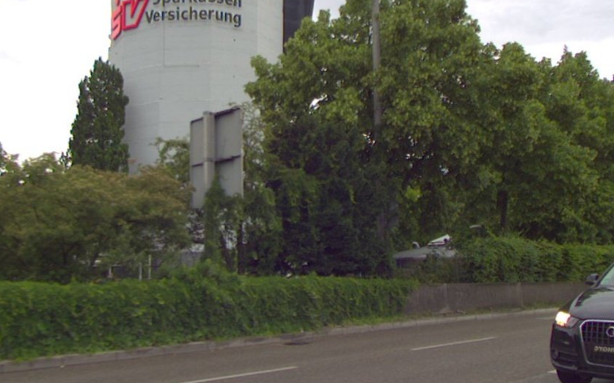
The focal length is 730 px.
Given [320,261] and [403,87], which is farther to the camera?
[403,87]

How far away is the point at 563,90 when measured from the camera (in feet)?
106

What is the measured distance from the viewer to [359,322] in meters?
16.7

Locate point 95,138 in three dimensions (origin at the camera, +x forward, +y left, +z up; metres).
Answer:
(54.19, 16.05, 3.95)

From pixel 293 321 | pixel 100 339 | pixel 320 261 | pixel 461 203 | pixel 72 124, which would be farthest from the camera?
pixel 72 124

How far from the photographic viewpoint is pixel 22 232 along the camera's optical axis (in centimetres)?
1270

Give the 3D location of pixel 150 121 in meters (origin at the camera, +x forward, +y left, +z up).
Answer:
(57.56, 12.60, 5.41)

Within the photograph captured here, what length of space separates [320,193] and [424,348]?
310 inches

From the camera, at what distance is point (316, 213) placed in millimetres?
19320

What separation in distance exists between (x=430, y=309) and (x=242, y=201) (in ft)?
23.3

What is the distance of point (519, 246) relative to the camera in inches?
1020

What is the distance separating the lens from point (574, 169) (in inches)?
1185

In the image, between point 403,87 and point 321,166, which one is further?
point 403,87

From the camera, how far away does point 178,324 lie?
1336cm

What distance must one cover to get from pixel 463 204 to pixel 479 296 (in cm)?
1012

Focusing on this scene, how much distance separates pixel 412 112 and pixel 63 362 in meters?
13.4

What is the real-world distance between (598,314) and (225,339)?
7.58m

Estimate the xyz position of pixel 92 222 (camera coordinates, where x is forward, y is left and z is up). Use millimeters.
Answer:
(13999, 4224, -585)

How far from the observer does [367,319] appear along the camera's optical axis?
686 inches

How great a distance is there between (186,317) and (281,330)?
2.29 metres

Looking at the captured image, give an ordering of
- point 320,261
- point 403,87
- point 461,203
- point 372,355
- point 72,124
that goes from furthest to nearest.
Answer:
point 72,124 > point 461,203 > point 403,87 > point 320,261 > point 372,355

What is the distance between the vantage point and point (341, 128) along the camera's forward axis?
20.7 m

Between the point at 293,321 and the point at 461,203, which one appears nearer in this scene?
the point at 293,321
